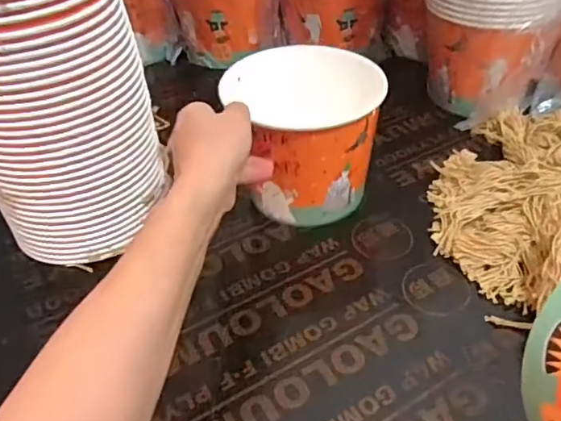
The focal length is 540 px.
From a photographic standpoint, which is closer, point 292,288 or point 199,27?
point 292,288

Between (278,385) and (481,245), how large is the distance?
23.2 cm

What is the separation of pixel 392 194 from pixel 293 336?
22.2cm

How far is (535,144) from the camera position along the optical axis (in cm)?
61.8

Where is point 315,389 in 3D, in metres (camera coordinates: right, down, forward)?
(0.029, 0.144, 0.436)

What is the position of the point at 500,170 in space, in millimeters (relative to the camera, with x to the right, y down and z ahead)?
(241, -43, 568)

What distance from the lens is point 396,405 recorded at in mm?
420

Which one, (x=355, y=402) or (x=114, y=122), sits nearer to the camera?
(x=355, y=402)

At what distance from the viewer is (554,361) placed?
30.0cm

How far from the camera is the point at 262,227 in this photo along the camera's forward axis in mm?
580

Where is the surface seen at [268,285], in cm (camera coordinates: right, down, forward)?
(-1.0, 7.2, 52.5)

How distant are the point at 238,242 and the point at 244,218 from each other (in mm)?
30

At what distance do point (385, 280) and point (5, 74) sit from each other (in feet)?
1.21

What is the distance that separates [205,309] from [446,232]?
0.25 meters

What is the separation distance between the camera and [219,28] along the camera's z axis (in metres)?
0.81

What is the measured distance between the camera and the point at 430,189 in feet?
1.98

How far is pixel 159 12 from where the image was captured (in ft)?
2.83

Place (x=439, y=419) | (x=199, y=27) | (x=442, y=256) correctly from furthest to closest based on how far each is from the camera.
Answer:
1. (x=199, y=27)
2. (x=442, y=256)
3. (x=439, y=419)

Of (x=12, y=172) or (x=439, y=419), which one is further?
(x=12, y=172)

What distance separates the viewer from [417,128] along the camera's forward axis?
0.71 metres

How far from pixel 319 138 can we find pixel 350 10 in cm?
36.9

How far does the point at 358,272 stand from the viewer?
52.3 centimetres

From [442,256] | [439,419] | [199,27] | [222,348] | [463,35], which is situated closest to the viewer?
[439,419]
